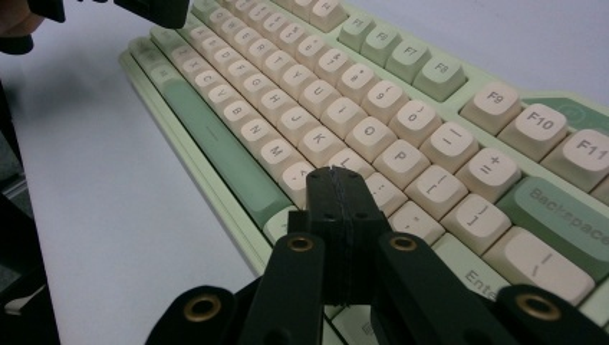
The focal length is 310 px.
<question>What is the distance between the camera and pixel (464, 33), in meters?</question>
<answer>About 0.200 m from the camera.</answer>
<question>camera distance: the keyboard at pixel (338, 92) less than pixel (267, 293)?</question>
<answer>Nope.</answer>
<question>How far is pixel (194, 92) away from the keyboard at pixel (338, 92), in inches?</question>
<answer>They're about 3.5 in apart.</answer>
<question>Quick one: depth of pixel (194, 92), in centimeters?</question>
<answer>The depth is 19.1 cm.</answer>
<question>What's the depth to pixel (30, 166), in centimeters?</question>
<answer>22.0 cm or so.</answer>
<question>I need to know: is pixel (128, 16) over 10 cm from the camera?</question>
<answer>Yep.</answer>
